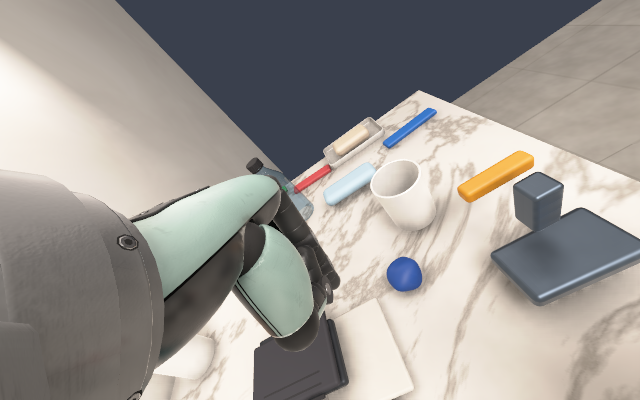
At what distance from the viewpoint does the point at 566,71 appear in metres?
1.456

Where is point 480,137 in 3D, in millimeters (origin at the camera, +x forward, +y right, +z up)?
(409, 284, 111)

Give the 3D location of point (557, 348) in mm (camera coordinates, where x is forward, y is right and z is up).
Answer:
(216, 222, -139)

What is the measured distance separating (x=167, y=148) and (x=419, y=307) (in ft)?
3.131

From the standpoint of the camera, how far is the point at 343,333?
1.075 ft

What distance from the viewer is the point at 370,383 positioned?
0.274 metres

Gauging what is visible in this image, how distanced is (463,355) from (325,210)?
343mm

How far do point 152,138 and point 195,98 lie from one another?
0.628 meters

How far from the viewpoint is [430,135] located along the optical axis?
19.01 inches

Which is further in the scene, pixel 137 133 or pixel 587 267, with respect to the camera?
pixel 137 133

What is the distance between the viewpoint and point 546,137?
1273 mm

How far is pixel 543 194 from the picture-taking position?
0.187 m

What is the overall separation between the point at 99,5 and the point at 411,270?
5.324ft

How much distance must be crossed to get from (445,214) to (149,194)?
2.499ft

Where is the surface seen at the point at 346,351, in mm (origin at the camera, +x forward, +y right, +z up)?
(311, 36, -204)

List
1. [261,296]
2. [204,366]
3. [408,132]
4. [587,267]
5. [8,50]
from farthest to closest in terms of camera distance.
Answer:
[8,50]
[408,132]
[204,366]
[587,267]
[261,296]

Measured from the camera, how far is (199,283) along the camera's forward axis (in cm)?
6.1

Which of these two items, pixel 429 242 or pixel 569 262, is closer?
pixel 569 262

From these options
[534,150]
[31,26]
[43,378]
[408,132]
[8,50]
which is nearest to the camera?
[43,378]

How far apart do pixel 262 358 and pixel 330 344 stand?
0.370 ft

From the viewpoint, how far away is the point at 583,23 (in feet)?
5.296

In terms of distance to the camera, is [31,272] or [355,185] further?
[355,185]

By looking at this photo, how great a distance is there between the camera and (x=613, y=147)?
106.9 cm
